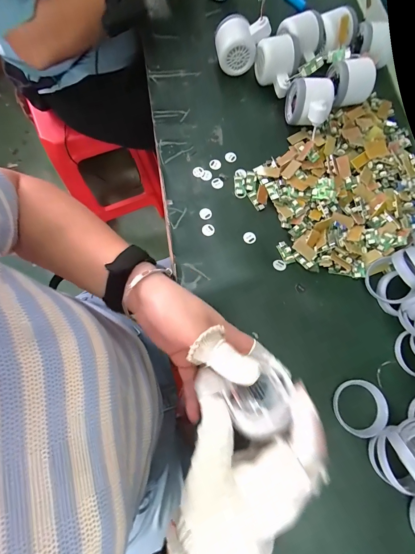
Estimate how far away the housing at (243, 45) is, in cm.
45.9
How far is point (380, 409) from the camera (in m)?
0.31
